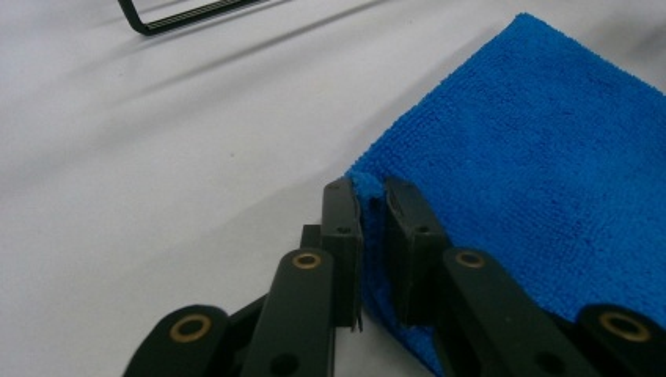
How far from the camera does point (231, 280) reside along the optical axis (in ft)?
0.34

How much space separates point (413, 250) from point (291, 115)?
8.0 cm

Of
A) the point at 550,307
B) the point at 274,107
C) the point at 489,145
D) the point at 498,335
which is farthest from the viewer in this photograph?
the point at 274,107

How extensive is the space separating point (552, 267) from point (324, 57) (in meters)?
0.12

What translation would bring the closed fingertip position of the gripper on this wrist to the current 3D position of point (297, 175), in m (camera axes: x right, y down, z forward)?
(-0.022, -0.012, 0.007)

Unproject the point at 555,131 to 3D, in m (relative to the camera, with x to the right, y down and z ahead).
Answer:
(0.080, -0.021, 0.122)

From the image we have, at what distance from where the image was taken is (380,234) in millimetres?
91

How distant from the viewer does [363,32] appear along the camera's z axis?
158 millimetres

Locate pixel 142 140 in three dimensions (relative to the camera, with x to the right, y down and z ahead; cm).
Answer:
(-6.6, -1.7, 11.7)

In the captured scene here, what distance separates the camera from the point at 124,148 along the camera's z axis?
0.376 ft

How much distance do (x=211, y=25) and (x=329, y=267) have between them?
0.13 meters

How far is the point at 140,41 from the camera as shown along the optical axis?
0.443 feet

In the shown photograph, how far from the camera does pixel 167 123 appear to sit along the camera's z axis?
0.398 feet

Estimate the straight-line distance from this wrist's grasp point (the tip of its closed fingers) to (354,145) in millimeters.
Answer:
29

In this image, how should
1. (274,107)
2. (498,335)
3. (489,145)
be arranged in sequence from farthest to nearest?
(274,107) → (489,145) → (498,335)

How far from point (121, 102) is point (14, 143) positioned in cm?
3.4

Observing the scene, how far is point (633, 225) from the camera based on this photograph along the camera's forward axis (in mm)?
103

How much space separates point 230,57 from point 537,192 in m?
0.12

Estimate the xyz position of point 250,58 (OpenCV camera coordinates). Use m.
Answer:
(-0.034, -0.054, 0.140)

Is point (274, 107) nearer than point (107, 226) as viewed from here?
No

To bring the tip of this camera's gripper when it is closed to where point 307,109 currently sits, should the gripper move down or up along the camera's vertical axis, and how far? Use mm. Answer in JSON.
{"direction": "up", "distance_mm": 39}

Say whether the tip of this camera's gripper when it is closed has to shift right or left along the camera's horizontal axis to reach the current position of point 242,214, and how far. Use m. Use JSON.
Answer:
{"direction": "left", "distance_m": 0.039}

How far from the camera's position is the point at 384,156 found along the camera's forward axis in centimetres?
9.9

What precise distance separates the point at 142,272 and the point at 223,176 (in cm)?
3.8

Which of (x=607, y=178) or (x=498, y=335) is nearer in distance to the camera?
(x=498, y=335)

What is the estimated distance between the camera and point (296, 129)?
12.9 cm
